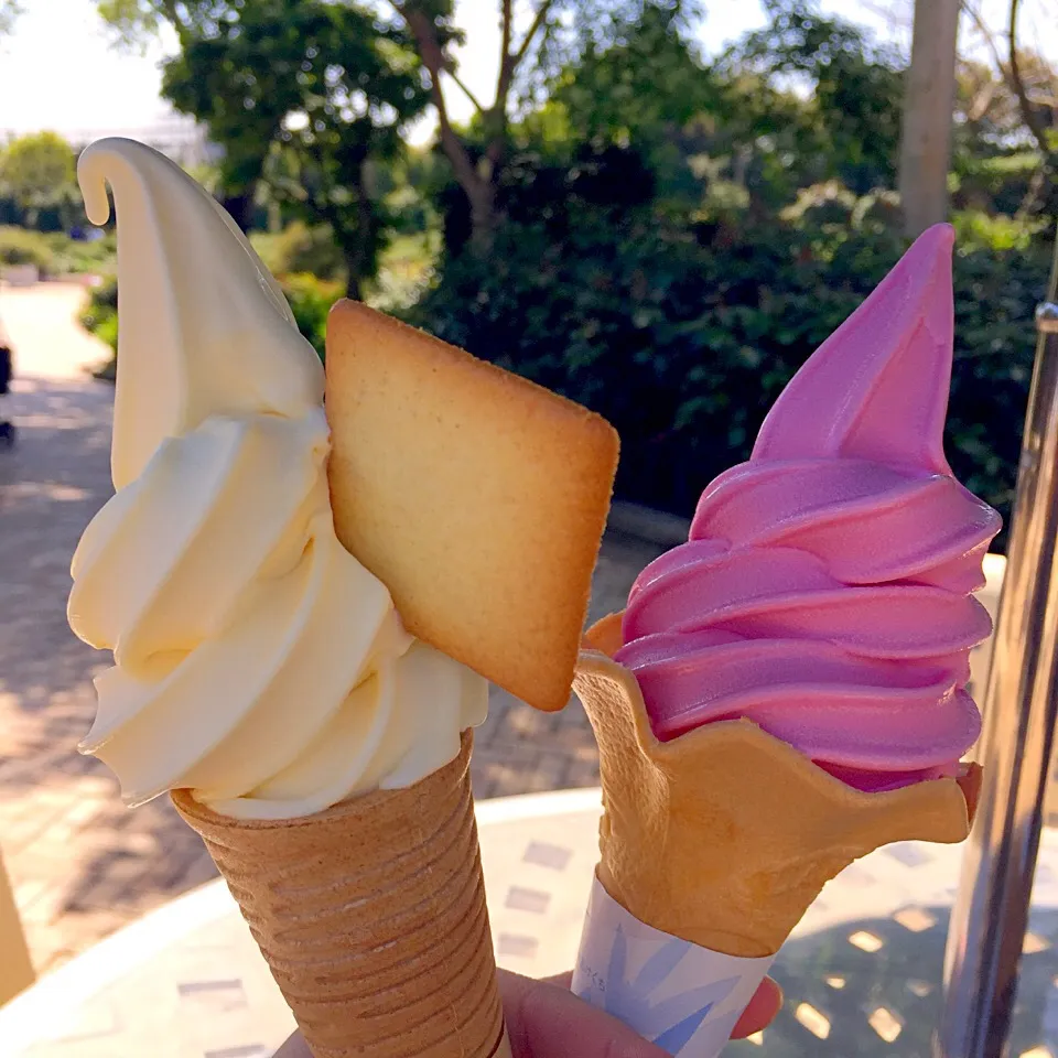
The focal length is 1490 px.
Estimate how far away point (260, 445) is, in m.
0.239
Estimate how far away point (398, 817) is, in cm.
24.6
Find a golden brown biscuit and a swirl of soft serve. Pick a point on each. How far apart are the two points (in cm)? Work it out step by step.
Golden brown biscuit: at (468, 499), depth ~ 23.2 cm
Swirl of soft serve: at (234, 541), depth ~ 23.8 cm
Gap in the image plane ~ 3.8 cm
Depth gap = 23.8 - 23.2 = 0.6 cm
Total distance = sqrt(gap in the image plane**2 + depth gap**2) = sqrt(3.8**2 + 0.6**2) = 3.8 cm
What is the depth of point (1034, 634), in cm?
27.3
